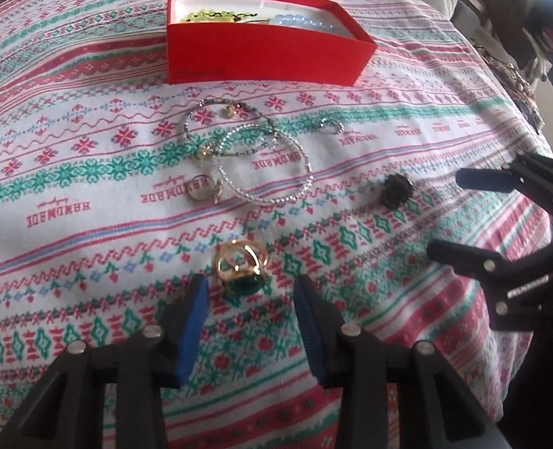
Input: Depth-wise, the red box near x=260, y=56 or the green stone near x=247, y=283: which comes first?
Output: The green stone
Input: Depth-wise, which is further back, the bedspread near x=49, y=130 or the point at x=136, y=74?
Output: The point at x=136, y=74
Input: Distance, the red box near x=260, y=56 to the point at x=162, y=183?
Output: Around 0.127 m
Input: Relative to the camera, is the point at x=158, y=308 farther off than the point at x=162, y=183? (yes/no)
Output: No
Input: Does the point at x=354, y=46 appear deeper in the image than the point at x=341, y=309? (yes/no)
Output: Yes
